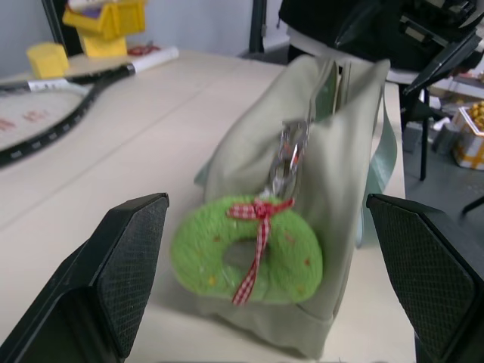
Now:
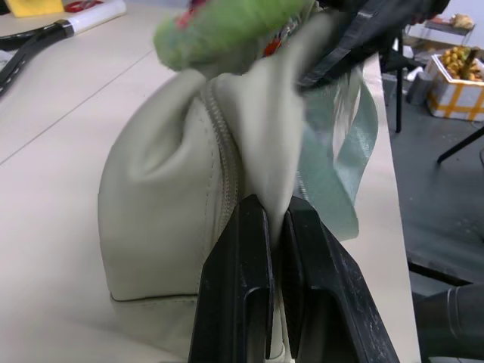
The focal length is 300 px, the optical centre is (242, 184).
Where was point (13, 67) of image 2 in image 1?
[87, 100]
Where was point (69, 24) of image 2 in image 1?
[132, 66]
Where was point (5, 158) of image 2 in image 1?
[82, 174]
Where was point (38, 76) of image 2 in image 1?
[106, 107]
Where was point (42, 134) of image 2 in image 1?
[110, 156]
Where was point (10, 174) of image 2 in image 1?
[85, 187]
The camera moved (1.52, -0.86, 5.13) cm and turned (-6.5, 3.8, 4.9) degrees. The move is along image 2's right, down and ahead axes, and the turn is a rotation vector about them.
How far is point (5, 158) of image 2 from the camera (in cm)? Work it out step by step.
Match in image 1: (82, 174)
Lens distortion: small
Corrected for the turn = (82, 174) rotated by (6.5, -3.8, -4.9) degrees = (52, 154)
Shift in x = 52 - 5 = 47 px
Pixels from centre = 52 - 242 = -190 px
Depth = (focal length * move right - pixels from centre * move ahead) / shift = (300 * 1.52 - (-190) * 5.13) / 47 = (456 - (-974.7)) / 47 = 1430.7 / 47 = 30.4 cm
